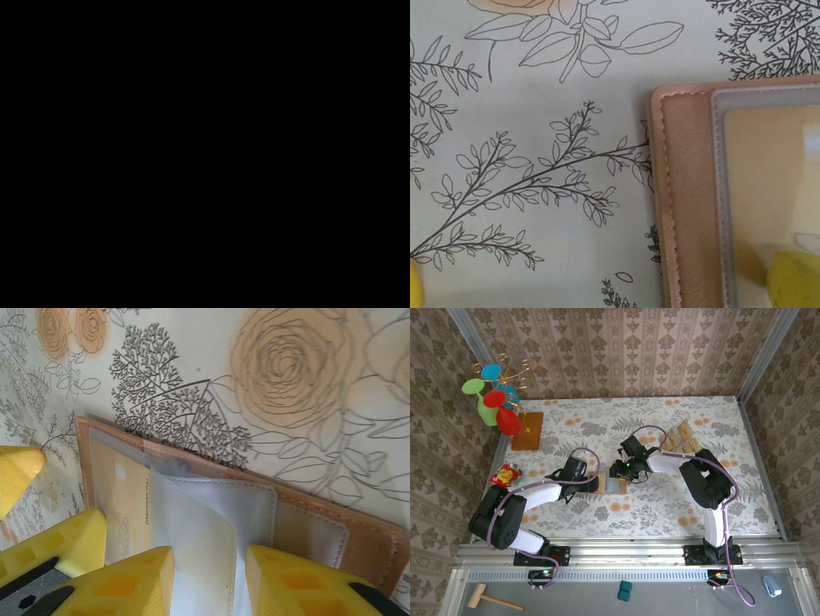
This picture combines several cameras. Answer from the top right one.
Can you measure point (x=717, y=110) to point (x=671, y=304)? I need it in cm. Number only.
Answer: 5.7
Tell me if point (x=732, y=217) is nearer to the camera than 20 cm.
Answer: Yep.
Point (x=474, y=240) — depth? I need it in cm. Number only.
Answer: 9.5
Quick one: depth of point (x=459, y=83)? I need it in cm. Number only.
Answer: 9.6
